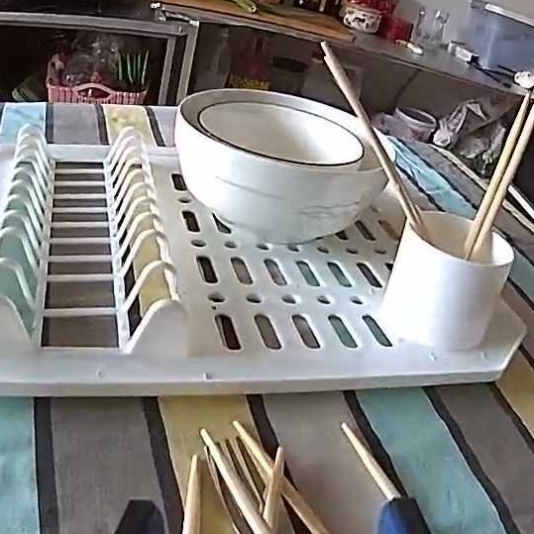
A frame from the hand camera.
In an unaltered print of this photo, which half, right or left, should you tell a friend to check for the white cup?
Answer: right
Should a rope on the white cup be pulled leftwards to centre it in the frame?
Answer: yes
